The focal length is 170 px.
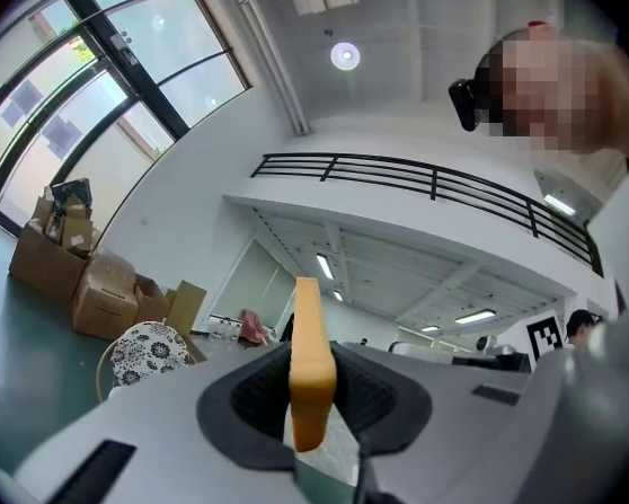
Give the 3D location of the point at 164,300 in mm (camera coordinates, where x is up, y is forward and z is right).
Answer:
(-522, 1443, -1655)

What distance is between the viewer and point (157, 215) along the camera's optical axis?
6.082 ft

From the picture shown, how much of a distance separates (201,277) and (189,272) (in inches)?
10.22

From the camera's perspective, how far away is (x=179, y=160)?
1.932m

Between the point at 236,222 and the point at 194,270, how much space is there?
1207 mm

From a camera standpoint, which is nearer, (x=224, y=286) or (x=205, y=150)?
(x=205, y=150)

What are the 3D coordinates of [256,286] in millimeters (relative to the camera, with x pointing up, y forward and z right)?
(-938, 4354, -1557)

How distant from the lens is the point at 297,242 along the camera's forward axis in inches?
155.03

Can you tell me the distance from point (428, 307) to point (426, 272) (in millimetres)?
1815

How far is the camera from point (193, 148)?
2.045 metres

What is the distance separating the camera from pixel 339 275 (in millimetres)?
4445

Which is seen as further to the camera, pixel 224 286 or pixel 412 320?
pixel 412 320

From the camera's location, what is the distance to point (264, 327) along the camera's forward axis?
5.113m

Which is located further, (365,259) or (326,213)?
(365,259)

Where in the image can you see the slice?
(310,371)

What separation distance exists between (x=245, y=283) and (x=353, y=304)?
14.061 feet

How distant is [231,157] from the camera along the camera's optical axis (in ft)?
8.713

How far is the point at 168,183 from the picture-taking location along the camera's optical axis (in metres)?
1.888
